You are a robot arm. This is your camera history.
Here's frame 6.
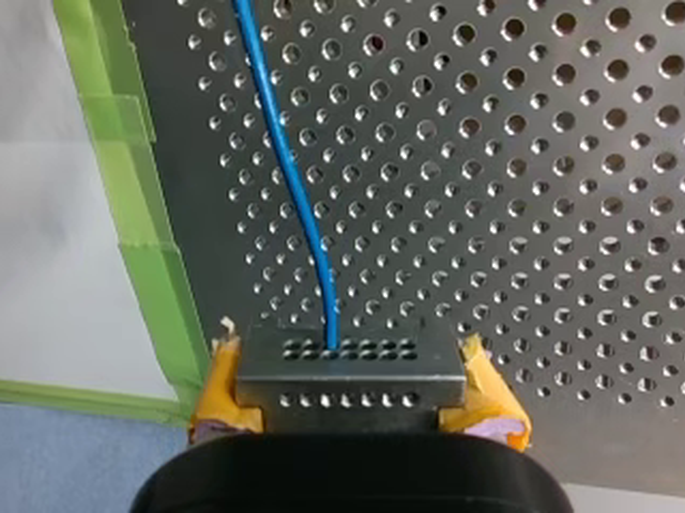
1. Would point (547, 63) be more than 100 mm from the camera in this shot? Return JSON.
{"estimate": true}
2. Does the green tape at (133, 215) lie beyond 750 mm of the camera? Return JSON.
{"estimate": false}
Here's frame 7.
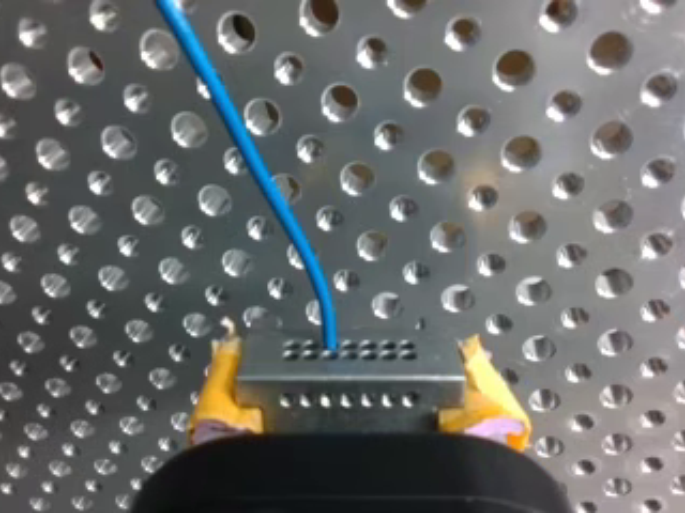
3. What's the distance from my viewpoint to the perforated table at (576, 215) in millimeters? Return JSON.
{"estimate_mm": 163}
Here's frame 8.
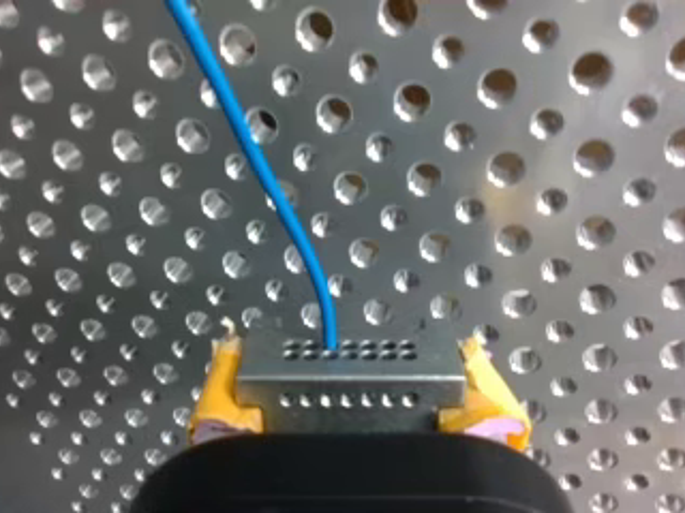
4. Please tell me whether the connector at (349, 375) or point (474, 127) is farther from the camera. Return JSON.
{"estimate": "point (474, 127)"}
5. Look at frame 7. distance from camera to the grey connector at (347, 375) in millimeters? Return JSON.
{"estimate_mm": 113}
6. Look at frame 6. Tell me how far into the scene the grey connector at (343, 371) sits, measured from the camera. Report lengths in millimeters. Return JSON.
{"estimate_mm": 115}
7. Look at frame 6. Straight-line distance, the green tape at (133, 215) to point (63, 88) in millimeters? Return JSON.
{"estimate_mm": 79}
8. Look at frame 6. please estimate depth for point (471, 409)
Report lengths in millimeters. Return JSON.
{"estimate_mm": 114}
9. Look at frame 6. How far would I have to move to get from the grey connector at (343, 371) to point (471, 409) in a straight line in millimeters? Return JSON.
{"estimate_mm": 24}
